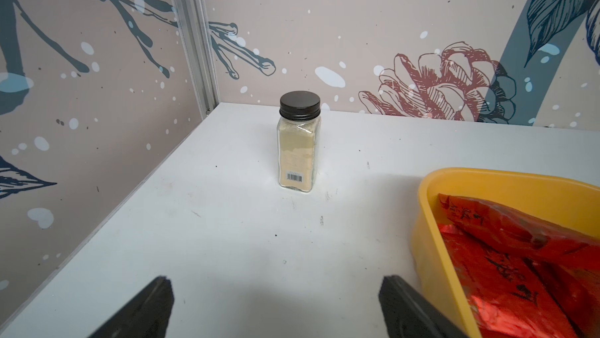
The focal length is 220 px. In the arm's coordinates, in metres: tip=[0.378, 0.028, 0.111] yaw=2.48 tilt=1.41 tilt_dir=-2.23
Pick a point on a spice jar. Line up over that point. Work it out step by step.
Spice jar: pixel (300, 121)
Where the gripper would land: below the image
Gap right in the image ≈ 0.021 m
Gap up in the image ≈ 0.150 m
Image right, in the arm's axes = (cos(yaw), sin(yaw)) = (cos(2.48), sin(2.48)) = (-0.789, 0.614)
Image up, in the arm's axes = (-sin(yaw), cos(yaw)) = (-0.614, -0.789)
Move = gap right · image right + gap up · image up = 0.021 · (-0.789, 0.614) + 0.150 · (-0.614, -0.789) = (-0.109, -0.105) m
New position = tip + move = (0.378, 0.028) + (-0.109, -0.105) = (0.269, -0.077) m
Length of the move = √((-0.109)² + (-0.105)²) = 0.151 m
Lined up already (within 0.02 m)? 0.151 ≥ 0.02, so no
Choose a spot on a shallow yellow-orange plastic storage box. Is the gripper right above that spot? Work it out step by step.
Shallow yellow-orange plastic storage box: pixel (539, 191)
Where the gripper would land: below the image
Gap right in the image ≈ 0.219 m
Gap up in the image ≈ 0.088 m
Image right, in the arm's axes = (cos(yaw), sin(yaw)) = (cos(2.48), sin(2.48)) = (-0.789, 0.614)
Image up, in the arm's axes = (-sin(yaw), cos(yaw)) = (-0.614, -0.789)
Move = gap right · image right + gap up · image up = 0.219 · (-0.789, 0.614) + 0.088 · (-0.614, -0.789) = (-0.227, 0.065) m
New position = tip + move = (0.378, 0.028) + (-0.227, 0.065) = (0.151, 0.093) m
Length of the move = √((-0.227)² + 0.065²) = 0.236 m
Lined up (within 0.02 m)? 0.236 ≥ 0.02, so no
